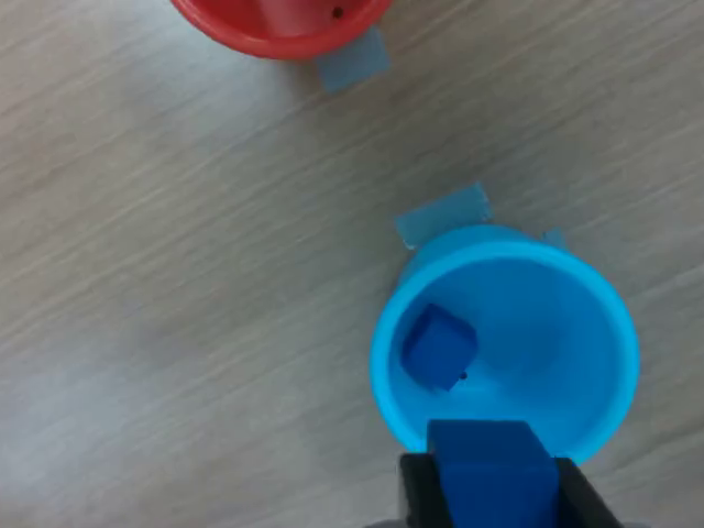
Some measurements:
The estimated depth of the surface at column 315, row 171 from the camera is 31.8 cm.
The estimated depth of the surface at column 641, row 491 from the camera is 34.6 cm.
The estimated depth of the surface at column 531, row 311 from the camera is 32.0 cm.
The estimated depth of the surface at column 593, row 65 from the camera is 29.7 cm.
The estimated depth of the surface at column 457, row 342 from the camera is 30.0 cm.
